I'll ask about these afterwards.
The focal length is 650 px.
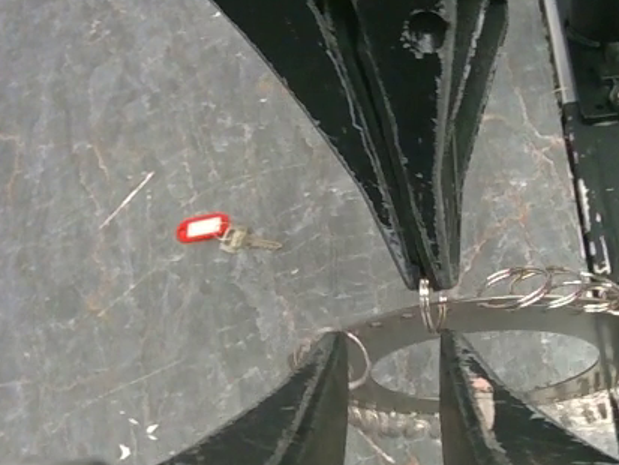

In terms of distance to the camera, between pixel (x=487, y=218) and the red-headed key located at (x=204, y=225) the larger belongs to the red-headed key located at (x=204, y=225).
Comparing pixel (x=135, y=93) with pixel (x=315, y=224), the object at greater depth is pixel (x=135, y=93).
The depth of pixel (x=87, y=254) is 0.60 meters.
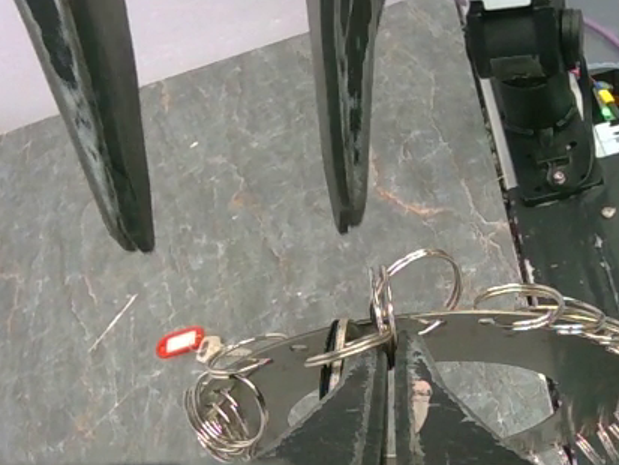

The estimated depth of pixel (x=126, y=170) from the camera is 0.11 meters.
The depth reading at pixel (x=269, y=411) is 0.18 meters.
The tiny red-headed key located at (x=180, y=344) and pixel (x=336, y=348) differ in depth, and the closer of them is pixel (x=336, y=348).
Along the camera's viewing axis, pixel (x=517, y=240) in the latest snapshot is 0.52 meters out.
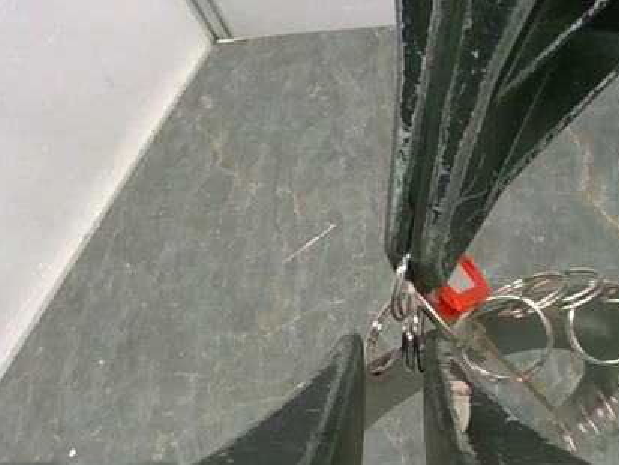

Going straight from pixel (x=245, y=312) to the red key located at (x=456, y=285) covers 0.55 meters.
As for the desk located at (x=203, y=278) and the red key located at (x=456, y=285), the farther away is the desk.
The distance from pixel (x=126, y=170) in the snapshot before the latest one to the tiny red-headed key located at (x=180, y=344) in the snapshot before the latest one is 0.51 meters.
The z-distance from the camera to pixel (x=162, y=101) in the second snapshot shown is 0.86 meters.
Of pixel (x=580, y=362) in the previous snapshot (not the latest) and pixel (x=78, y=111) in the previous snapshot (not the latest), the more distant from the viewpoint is pixel (x=580, y=362) in the previous snapshot (not the latest).
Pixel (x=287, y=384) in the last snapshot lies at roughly 0.60 meters from the camera.
